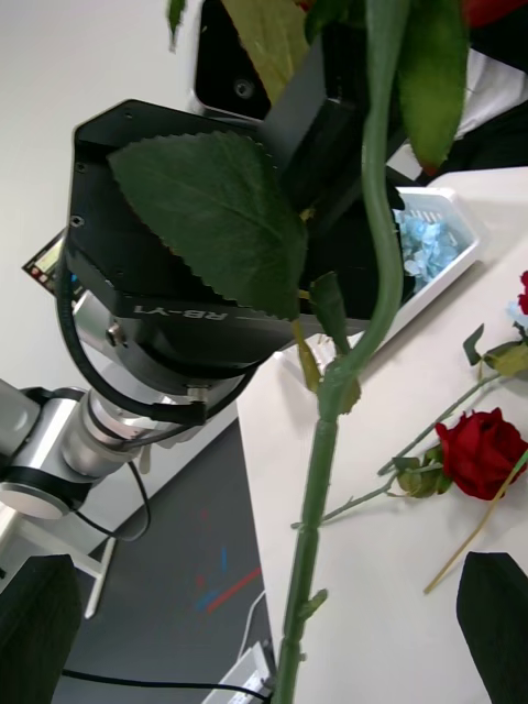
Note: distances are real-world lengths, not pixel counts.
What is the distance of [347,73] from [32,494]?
46.1 centimetres

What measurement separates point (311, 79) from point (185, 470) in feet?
9.675

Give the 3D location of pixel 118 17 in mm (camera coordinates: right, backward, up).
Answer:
(-628, -1916, 1510)

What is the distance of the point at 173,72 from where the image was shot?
2.041 metres

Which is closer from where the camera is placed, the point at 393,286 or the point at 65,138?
the point at 393,286

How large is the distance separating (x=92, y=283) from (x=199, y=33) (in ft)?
0.368

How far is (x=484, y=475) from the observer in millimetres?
377

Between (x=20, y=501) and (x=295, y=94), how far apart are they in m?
0.474

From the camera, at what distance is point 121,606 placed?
2.294m

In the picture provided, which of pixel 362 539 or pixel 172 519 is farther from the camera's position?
pixel 172 519

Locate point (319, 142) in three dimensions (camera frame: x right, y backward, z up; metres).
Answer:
(0.013, -0.091, 0.045)

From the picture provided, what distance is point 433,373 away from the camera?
0.575 meters

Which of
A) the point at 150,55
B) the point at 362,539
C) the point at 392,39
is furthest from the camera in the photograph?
the point at 150,55

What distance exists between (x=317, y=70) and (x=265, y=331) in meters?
0.094

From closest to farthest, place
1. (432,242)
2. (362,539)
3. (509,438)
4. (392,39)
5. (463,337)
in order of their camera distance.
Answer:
(392,39) < (509,438) < (362,539) < (463,337) < (432,242)

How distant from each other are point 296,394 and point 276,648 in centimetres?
43.8

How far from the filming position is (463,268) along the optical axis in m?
0.644

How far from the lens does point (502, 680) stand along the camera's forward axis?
3.33 inches

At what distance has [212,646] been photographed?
1.607 meters

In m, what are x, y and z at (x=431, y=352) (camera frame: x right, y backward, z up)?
(0.244, -0.607, 0.001)

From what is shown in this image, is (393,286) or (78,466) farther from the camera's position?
(78,466)

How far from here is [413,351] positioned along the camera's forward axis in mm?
640

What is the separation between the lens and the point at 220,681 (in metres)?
1.467
